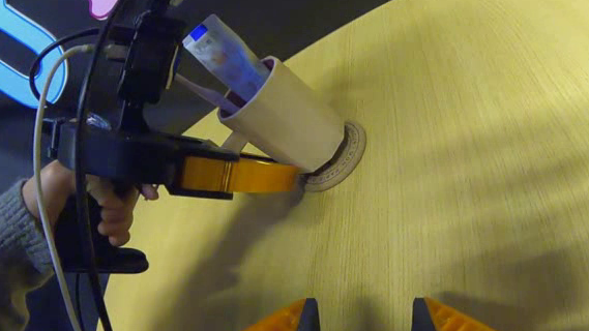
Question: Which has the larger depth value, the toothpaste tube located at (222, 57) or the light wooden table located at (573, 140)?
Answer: toothpaste tube

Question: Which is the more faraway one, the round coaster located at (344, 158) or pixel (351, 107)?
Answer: pixel (351, 107)

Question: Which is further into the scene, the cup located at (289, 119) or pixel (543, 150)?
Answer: cup located at (289, 119)

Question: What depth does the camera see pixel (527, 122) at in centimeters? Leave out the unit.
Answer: 18.9

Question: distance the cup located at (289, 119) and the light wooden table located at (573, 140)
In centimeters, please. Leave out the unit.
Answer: 21.6

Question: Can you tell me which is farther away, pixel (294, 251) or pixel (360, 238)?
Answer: pixel (294, 251)

